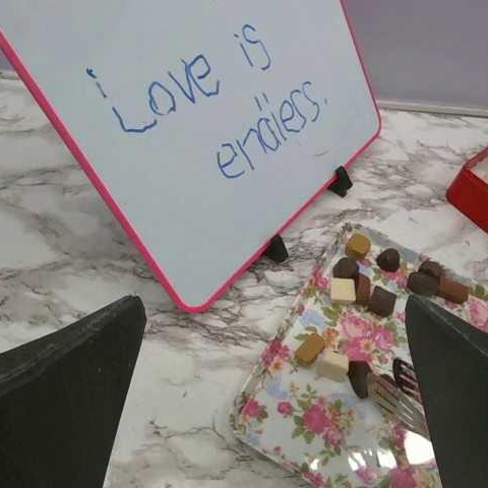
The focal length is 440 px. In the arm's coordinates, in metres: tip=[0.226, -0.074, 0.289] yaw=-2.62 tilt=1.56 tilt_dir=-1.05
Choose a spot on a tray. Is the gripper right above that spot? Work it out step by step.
Tray: at (318, 429)
Going straight down, the gripper lands at: (221, 482)
Offset right in the picture ≈ 0.083 m
Offset up in the picture ≈ 0.047 m
Picture right, in the arm's axes = (cos(yaw), sin(yaw)) = (cos(-2.62), sin(-2.62)) = (-0.867, -0.498)
Picture up, in the arm's axes = (-sin(yaw), cos(yaw)) = (0.498, -0.867)
Move = offset right × picture right + offset up × picture up = 0.083 × (-0.867, -0.498) + 0.047 × (0.498, -0.867) = (-0.049, -0.082) m
Goal = tip + move = (0.226, -0.074) + (-0.049, -0.082) = (0.177, -0.156) m
Distance to move = √((-0.049)² + (-0.082)²) = 0.096 m
Lined up (within 0.02 m)? 0.096 ≥ 0.02, so no
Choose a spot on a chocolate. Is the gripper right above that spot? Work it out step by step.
Chocolate: at (387, 259)
Going straight down, the gripper lands at: (221, 482)
Offset right in the picture ≈ 0.170 m
Offset up in the picture ≈ 0.240 m
Picture right, in the arm's axes = (cos(yaw), sin(yaw)) = (cos(-2.62), sin(-2.62)) = (-0.867, -0.498)
Picture up, in the arm's axes = (-sin(yaw), cos(yaw)) = (0.498, -0.867)
Move = offset right × picture right + offset up × picture up = 0.170 × (-0.867, -0.498) + 0.240 × (0.498, -0.867) = (-0.028, -0.293) m
Goal = tip + move = (0.226, -0.074) + (-0.028, -0.293) = (0.198, -0.367) m
Distance to move = √((-0.028)² + (-0.293)²) = 0.294 m
Lined up (within 0.02 m)? 0.294 ≥ 0.02, so no
